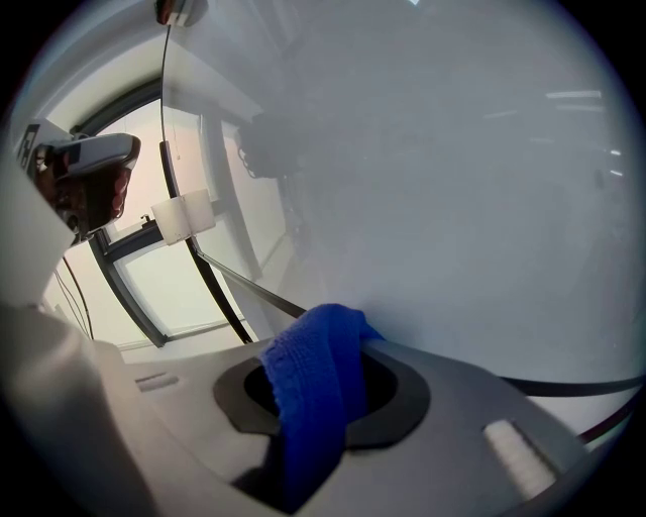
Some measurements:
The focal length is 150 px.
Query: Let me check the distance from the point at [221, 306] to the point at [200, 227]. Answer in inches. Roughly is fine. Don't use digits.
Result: Thirteen inches
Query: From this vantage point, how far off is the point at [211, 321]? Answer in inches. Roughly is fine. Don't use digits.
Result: Thirty-eight inches
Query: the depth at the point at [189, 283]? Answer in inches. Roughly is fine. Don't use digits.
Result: Thirty-two inches
